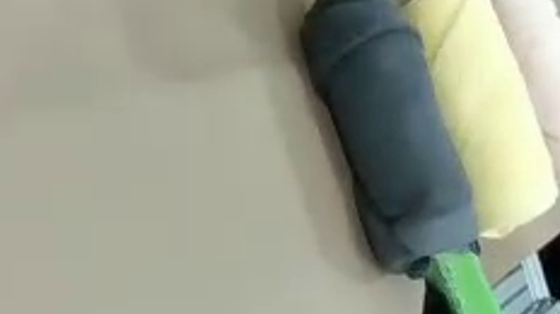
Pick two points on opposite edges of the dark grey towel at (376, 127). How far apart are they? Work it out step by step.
True size ≈ 6.9 cm
Edges: (342, 139), (438, 107)
Size in the image = √((438 - 342)² + (139 - 107)²) = 101 px
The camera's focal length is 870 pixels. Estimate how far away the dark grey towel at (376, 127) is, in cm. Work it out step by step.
Distance = focal length × true size / size in the image = 870 × 6.9 / 101 = 59.4 cm
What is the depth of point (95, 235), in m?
0.429
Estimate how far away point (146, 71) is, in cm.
49.8
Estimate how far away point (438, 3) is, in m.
0.712
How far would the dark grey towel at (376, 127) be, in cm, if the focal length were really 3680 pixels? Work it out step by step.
Distance = focal length × true size / size in the image = 3680 × 6.9 / 101 = 251.4 cm
